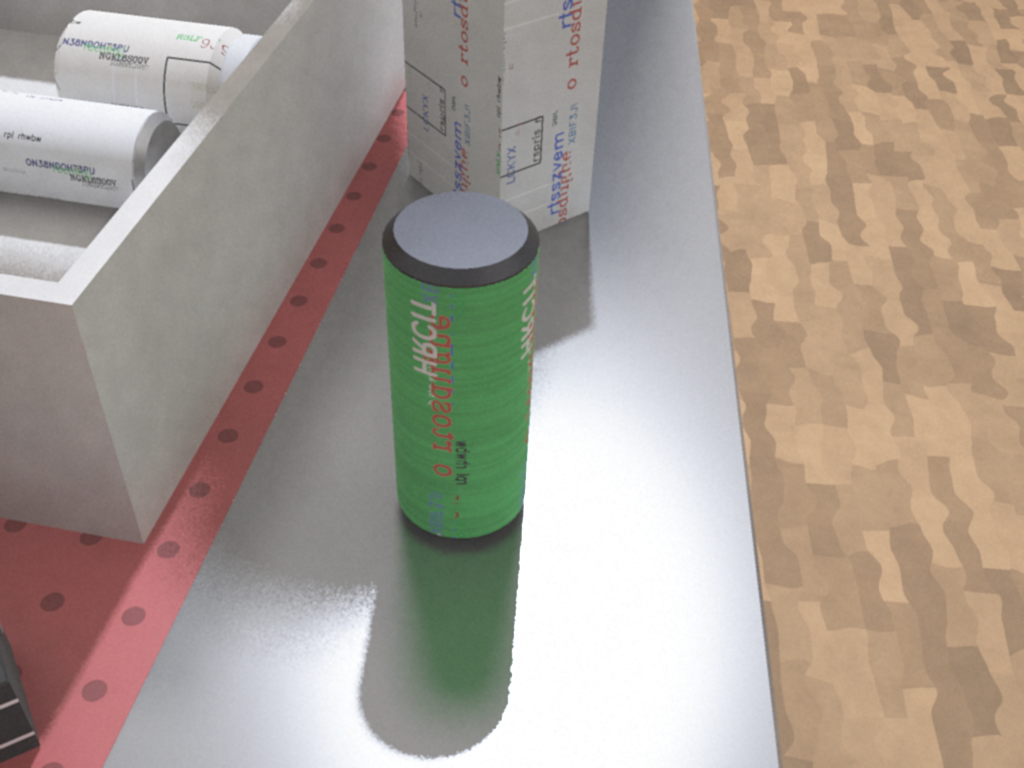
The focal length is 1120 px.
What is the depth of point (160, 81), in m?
0.611
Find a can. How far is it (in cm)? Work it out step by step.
Position in the image: (461, 359)
Opposite edges: (389, 365), (532, 365)
Span in the image = 532 - 389 = 143 px
Real span ≈ 5.1 cm
Depth = focal length × real span / span in the image = 1120 × 5.1 / 143 = 39.9 cm
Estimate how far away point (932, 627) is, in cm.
139.9
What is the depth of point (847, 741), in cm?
128.0
